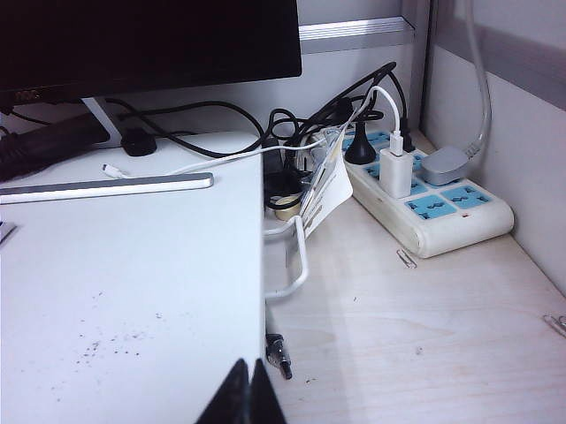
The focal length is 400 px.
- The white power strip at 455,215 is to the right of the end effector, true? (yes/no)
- yes
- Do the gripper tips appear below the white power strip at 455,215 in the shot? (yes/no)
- yes
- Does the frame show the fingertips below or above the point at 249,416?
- above
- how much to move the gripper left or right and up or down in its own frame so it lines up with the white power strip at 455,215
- right by 15.4 centimeters, down by 11.2 centimeters
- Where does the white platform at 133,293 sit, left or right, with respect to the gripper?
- left
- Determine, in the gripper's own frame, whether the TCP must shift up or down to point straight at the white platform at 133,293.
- down
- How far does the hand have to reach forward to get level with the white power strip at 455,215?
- 24.8 centimeters
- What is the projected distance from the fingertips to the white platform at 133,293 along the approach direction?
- 13.7 centimeters
